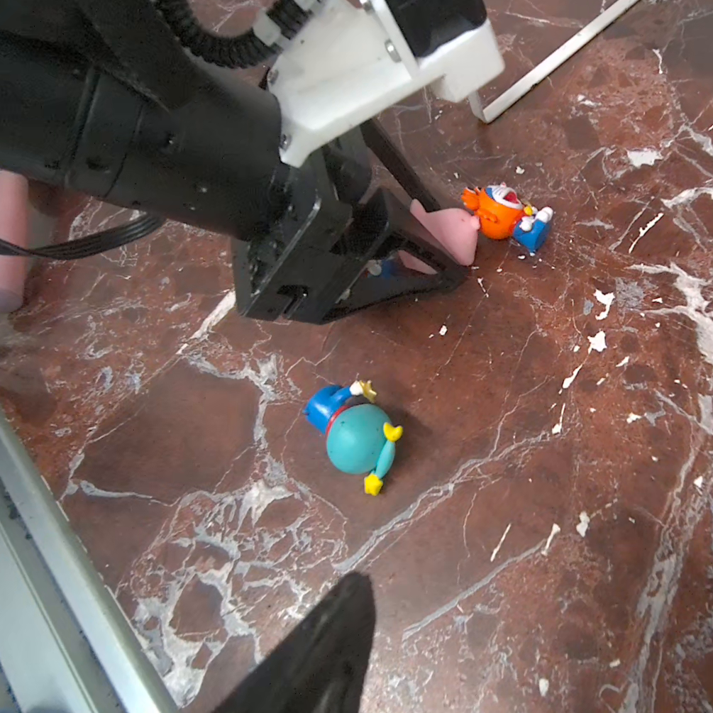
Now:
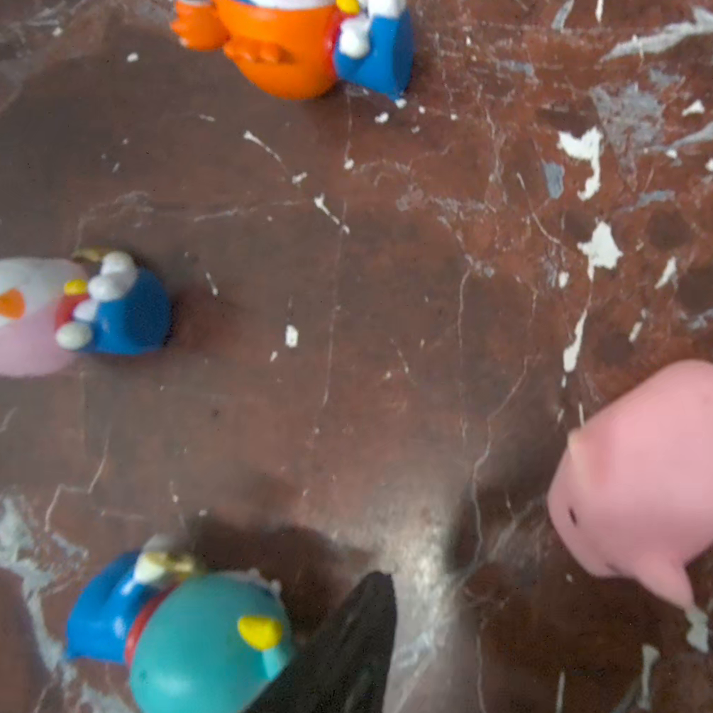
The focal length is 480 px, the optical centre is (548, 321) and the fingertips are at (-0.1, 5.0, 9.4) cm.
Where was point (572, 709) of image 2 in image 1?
[508, 543]
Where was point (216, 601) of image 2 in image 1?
[377, 413]
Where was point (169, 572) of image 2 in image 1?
[364, 393]
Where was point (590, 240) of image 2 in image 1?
[594, 337]
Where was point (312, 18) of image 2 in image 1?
[513, 211]
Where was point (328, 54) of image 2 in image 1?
[512, 226]
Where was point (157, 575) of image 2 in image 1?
[359, 392]
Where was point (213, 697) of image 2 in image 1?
[359, 452]
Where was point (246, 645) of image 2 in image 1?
[383, 435]
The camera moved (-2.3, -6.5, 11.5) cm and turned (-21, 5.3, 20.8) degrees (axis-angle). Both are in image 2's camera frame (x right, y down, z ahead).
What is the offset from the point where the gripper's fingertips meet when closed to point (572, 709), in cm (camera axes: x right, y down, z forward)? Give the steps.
Match in image 1: (508, 543)
Lens distortion: small
With the camera's turn undone = (508, 543) rotated by (21, -5.3, -20.8) degrees = (514, 364)
Parallax in y = 364 - 709 = -345 px
Pixels from centre = 364 - 321 = 43 px
Depth = (focal length * move down - pixels from centre * move ahead) / parallax = (480 * (-6.5) - 43 * 11.5) / (-345) = (-3120 - 494.5) / (-345) = -3614.5 / (-345) = 10.5 cm
Right of the camera ≈ 0.5 cm
Down from the camera ≈ 8.0 cm
Offset = (right, down, depth) - fingertips = (0.5, 8.0, 10.5) - (-0.1, 5.0, 9.4) = (0.6, 3.0, 1.1) cm
Between the fingers? no
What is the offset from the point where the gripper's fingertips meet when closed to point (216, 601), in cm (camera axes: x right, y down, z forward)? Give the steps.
Match in image 1: (377, 413)
Lens distortion: small
With the camera's turn undone = (377, 413) rotated by (21, -5.3, -20.8) degrees = (344, 303)
Parallax in y = 303 - 601 = -298 px
Pixels from centre = 303 - 321 = -18 px
Depth = (focal length * move down - pixels from centre * move ahead) / parallax = (480 * (-6.5) - (-18) * 11.5) / (-298) = (-3120 - (-207)) / (-298) = -2913 / (-298) = 9.8 cm
Right of the camera ≈ -6.8 cm
Down from the camera ≈ 5.4 cm
Offset = (right, down, depth) - fingertips = (-6.8, 5.4, 9.8) - (-0.1, 5.0, 9.4) = (-6.7, 0.4, 0.4) cm
Between the fingers? no
